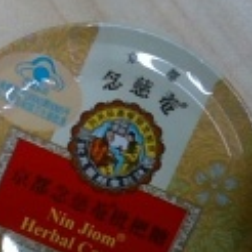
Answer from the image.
Let me check the distance from the spot at pixel (x=99, y=68) to the round gold candy tin seen at (x=93, y=197).
Options: 0.02 metres | 0.10 metres | 0.05 metres
-> 0.02 metres
Estimate depth: the round gold candy tin seen at (x=93, y=197).
Options: 0.08 metres | 0.05 metres | 0.03 metres
-> 0.08 metres
Compare the depth of the spot at pixel (x=224, y=244) and the spot at pixel (x=234, y=80). Which is farther?
Options: the spot at pixel (x=234, y=80) | the spot at pixel (x=224, y=244)
-> the spot at pixel (x=234, y=80)
Please determine how far apart the spot at pixel (x=210, y=222) and the spot at pixel (x=234, y=80) are.
Options: 0.03 metres | 0.04 metres
-> 0.04 metres
Quick one: depth of the spot at pixel (x=171, y=64)?
Options: 0.11 metres | 0.08 metres | 0.17 metres
-> 0.08 metres
At what distance from the camera does the spot at pixel (x=52, y=111) appear?
Options: 0.15 metres | 0.07 metres
-> 0.07 metres
